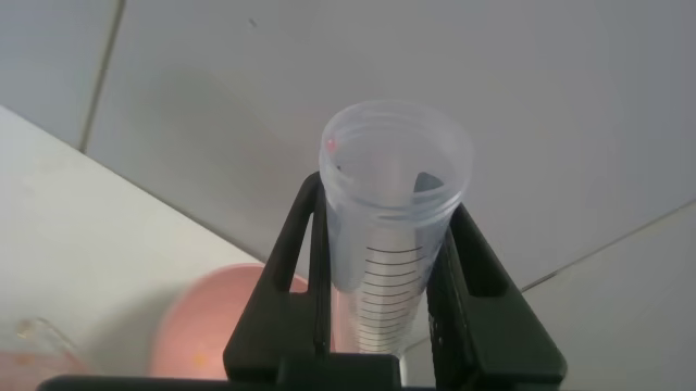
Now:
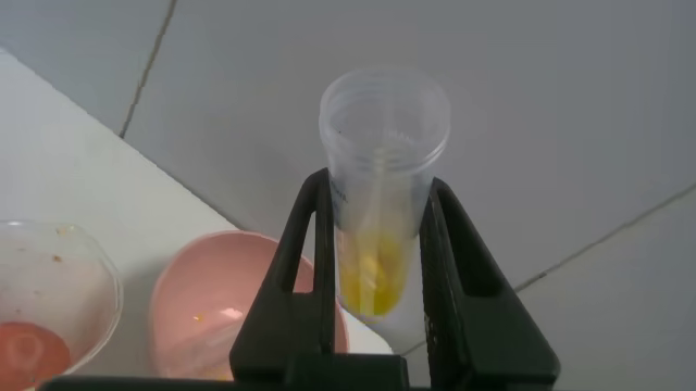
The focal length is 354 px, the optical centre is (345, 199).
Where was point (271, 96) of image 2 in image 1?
[257, 103]
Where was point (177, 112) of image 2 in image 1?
[146, 123]
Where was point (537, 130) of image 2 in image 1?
[561, 137]
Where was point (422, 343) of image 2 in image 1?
[424, 341]
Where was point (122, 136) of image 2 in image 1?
[82, 149]
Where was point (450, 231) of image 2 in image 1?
on the gripper
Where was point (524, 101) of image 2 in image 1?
[549, 106]
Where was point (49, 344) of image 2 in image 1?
out of view
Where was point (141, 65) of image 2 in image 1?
[95, 70]
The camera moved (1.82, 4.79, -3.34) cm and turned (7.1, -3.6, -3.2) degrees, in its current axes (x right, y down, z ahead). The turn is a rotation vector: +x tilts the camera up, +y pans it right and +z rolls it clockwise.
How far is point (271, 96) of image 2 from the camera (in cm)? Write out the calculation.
Match in image 1: (257, 103)
Lens distortion: small
With the camera's turn undone = (257, 103) rotated by (-7.1, 3.6, 3.2) degrees = (286, 146)
Parallax in y = 146 - 96 = 50 px
Pixels from centre = 146 - 199 = -53 px
Depth = (focal length * move down - pixels from centre * move ahead) / parallax = (354 * 4.79 - (-53) * (-3.34)) / 50 = (1695.66 - 177.02) / 50 = 1518.64 / 50 = 30.4 cm
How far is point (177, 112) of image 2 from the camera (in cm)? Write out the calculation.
Match in image 1: (146, 123)
Lens distortion: small
With the camera's turn undone = (146, 123) rotated by (-7.1, 3.6, 3.2) degrees = (181, 160)
Parallax in y = 160 - 112 = 48 px
Pixels from centre = 160 - 199 = -39 px
Depth = (focal length * move down - pixels from centre * move ahead) / parallax = (354 * 4.79 - (-39) * (-3.34)) / 48 = (1695.66 - 130.26) / 48 = 1565.4 / 48 = 32.6 cm
